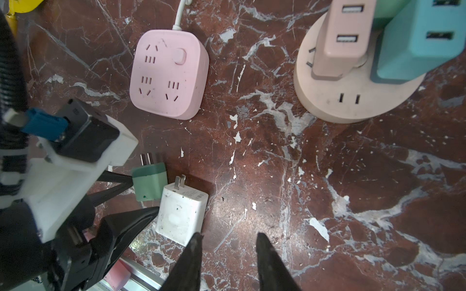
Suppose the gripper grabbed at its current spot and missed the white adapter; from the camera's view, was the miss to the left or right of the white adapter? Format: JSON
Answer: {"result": "right"}
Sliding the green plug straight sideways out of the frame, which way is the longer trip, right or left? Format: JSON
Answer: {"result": "right"}
